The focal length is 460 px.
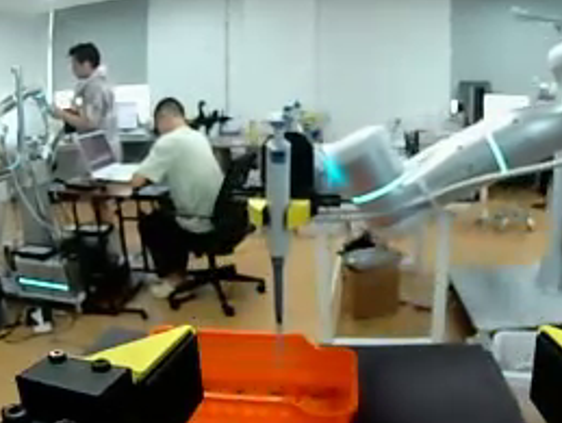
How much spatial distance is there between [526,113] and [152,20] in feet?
18.339

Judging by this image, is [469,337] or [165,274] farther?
[165,274]

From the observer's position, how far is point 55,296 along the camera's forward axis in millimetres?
2470

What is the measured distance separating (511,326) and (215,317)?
5.016 feet

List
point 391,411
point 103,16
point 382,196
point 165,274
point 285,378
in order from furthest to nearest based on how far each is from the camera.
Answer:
point 103,16 → point 165,274 → point 382,196 → point 285,378 → point 391,411

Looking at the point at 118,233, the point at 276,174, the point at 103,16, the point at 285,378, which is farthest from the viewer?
the point at 103,16

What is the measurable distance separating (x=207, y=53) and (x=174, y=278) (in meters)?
3.384

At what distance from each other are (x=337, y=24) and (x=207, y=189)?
3392 mm

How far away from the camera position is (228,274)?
9.202 ft

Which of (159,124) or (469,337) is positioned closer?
(469,337)

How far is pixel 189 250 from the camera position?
260.9 cm

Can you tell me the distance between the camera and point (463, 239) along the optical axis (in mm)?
3522

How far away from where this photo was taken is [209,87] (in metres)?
5.392

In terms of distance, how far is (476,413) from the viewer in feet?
1.777

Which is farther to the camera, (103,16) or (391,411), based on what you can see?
(103,16)

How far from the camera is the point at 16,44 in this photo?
17.042 ft

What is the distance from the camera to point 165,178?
2.460 metres

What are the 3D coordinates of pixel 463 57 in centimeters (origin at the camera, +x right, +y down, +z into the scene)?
(211.3, -180.5, 489.1)

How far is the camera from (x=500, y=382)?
0.598 metres

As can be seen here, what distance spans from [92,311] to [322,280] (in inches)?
57.92

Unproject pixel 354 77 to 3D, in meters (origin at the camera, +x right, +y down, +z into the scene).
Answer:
(0.833, -1.551, 5.116)

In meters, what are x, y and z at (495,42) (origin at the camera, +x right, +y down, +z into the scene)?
(2.512, -2.000, 4.770)

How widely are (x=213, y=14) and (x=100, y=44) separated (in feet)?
5.437
